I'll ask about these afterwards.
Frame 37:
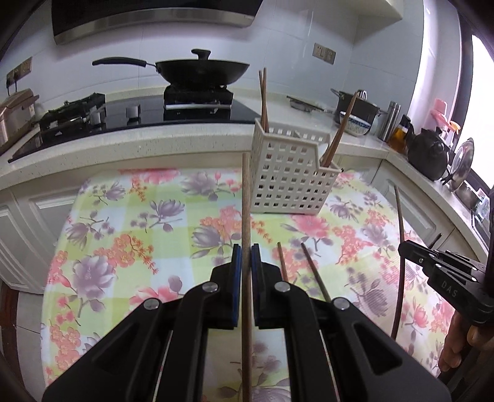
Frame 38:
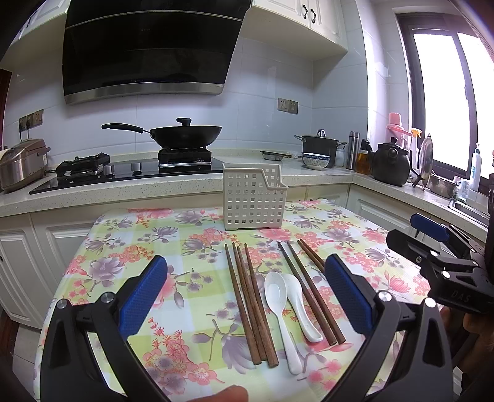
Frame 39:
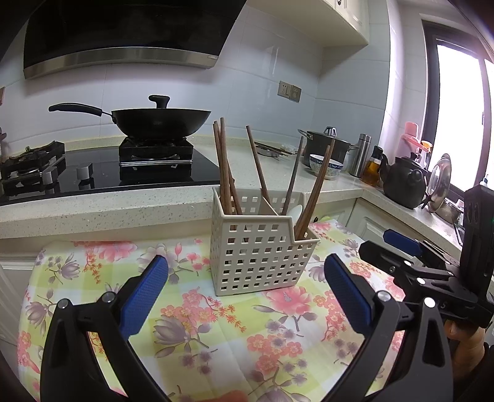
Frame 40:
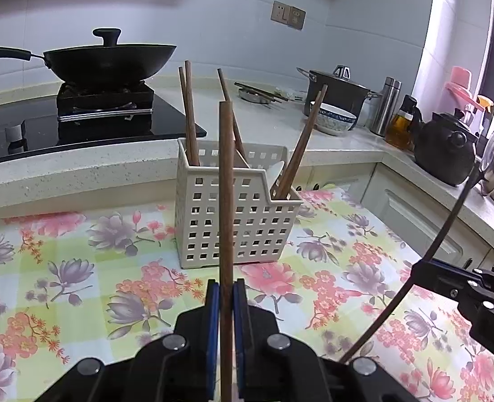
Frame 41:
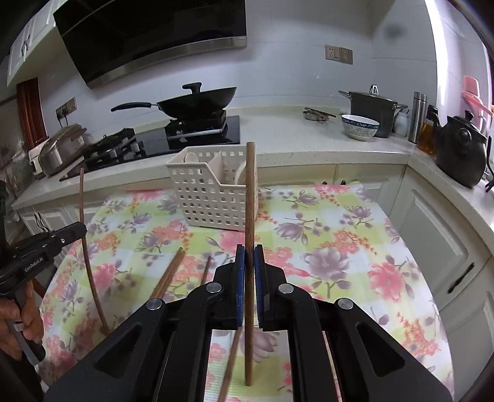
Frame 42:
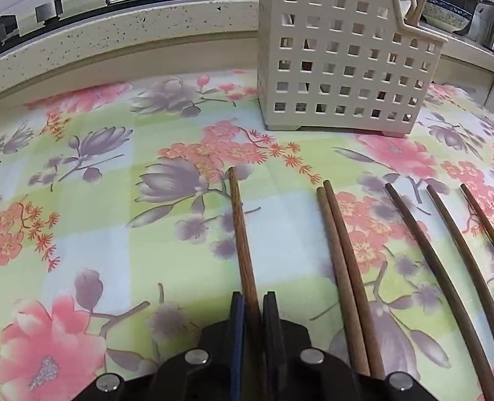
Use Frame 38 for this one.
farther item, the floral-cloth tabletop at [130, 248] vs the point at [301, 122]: point at [301, 122]
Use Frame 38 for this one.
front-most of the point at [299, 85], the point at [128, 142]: point at [128, 142]
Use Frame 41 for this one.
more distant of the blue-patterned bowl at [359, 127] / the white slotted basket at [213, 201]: blue-patterned bowl
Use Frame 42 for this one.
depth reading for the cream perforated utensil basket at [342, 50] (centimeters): 18.3
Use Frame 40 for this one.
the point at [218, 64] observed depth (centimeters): 96.4
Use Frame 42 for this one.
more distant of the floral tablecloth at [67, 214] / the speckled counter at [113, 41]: speckled counter
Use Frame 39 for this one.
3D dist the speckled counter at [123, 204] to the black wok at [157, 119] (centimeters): 22.8
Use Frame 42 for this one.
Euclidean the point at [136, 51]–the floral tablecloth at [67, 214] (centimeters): 20.4
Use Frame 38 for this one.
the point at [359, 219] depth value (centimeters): 54.1
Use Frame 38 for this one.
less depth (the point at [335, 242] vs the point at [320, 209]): point at [335, 242]
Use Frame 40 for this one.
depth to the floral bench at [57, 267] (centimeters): 29.1
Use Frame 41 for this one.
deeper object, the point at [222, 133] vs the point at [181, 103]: point at [222, 133]
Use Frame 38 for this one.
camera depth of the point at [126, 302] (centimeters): 6.4
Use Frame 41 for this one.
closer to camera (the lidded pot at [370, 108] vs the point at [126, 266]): point at [126, 266]
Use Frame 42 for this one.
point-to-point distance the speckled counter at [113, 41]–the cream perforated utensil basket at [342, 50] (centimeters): 22.3
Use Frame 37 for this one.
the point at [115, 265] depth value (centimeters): 21.2
